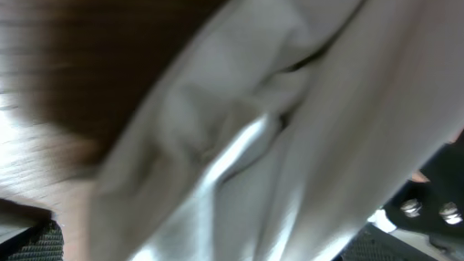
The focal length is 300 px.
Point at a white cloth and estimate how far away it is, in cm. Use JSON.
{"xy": [262, 155], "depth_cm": 7.0}
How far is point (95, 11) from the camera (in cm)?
5.4
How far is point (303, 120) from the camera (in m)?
0.067
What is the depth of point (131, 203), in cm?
8.1
